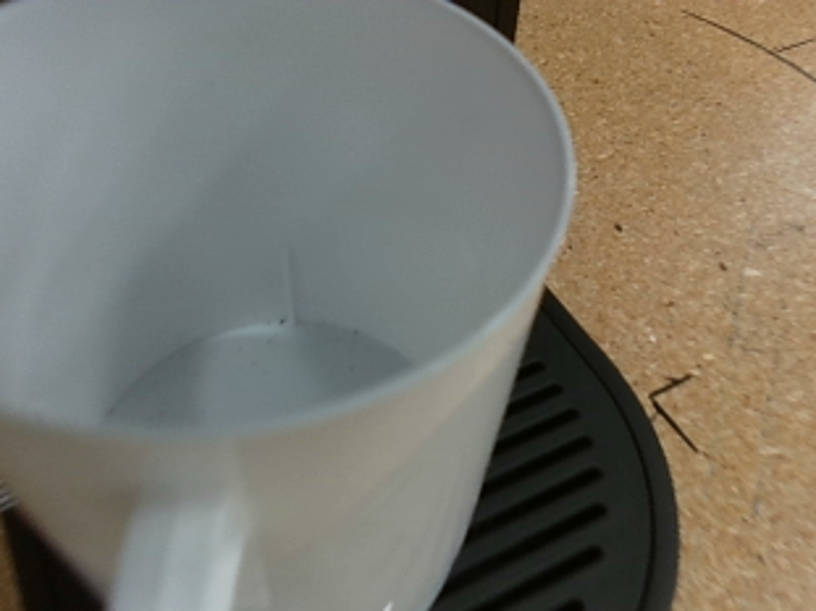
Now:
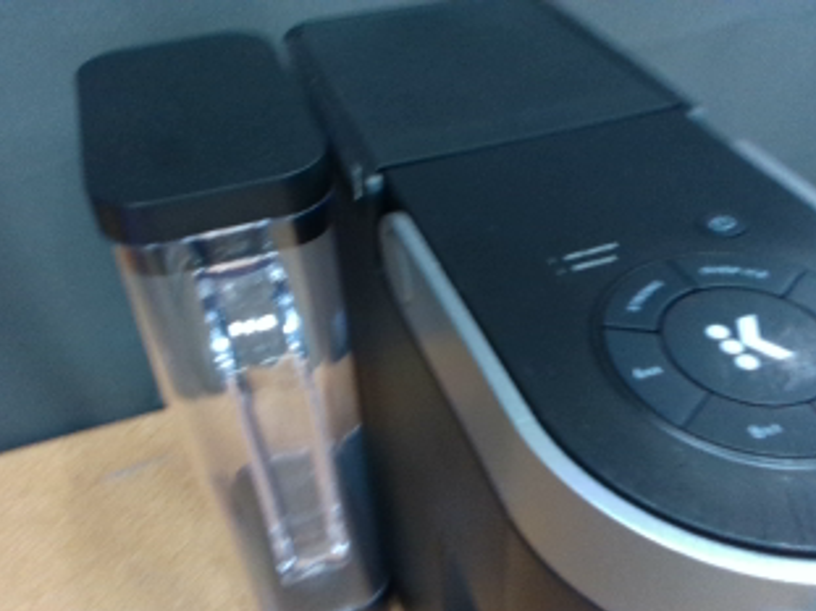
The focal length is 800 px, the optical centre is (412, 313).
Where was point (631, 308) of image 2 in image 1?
out of view
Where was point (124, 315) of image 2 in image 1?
out of view
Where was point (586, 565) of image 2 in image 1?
out of view
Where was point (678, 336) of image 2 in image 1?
out of view
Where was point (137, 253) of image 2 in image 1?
out of view
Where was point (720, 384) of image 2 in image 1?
out of view
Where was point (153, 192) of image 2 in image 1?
out of view
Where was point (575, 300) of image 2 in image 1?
out of view
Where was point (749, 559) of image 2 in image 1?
out of view
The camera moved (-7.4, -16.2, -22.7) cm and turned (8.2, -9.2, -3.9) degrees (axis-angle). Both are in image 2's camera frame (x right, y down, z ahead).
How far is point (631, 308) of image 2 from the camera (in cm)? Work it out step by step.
Match in image 1: out of view, so can't triangulate
Estimated depth: about 19.5 cm
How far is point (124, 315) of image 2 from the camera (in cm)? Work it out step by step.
Match in image 1: out of view, so can't triangulate
Estimated depth: about 54.4 cm
